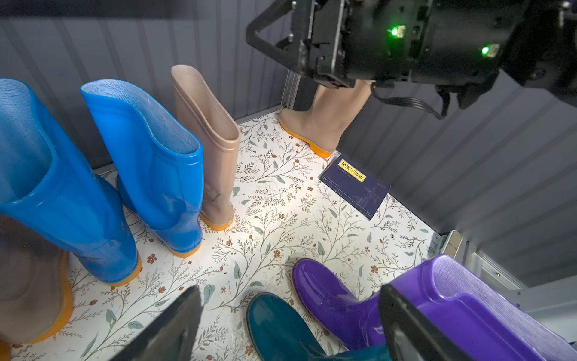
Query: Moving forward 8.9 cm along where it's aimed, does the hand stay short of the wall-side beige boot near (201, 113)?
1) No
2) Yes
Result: 2)
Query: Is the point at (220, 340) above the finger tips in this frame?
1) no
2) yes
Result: 1)
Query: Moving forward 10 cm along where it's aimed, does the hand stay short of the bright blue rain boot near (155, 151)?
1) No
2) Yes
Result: 2)
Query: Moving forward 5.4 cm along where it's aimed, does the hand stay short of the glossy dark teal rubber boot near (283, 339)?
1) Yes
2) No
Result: 1)
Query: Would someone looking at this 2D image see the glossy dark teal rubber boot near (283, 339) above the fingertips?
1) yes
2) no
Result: 2)
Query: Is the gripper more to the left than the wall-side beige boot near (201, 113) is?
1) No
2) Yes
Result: 1)
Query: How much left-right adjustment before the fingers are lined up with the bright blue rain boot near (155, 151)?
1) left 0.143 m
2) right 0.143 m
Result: 1)
